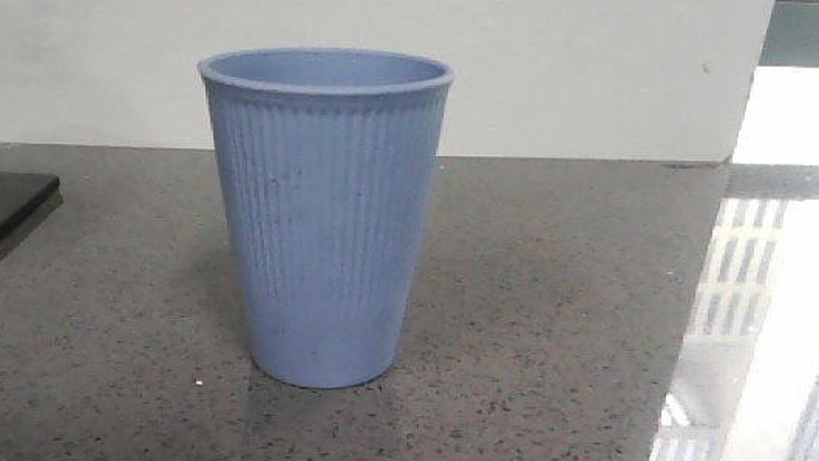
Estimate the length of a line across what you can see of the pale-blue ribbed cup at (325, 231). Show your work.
Actual span ~ 12.5 cm
Opposite edges: (325, 48), (325, 387)
Span in the image = 387 - 48 = 339 px
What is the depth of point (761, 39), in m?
0.51
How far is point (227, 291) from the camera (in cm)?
34.8
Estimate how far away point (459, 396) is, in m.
0.27
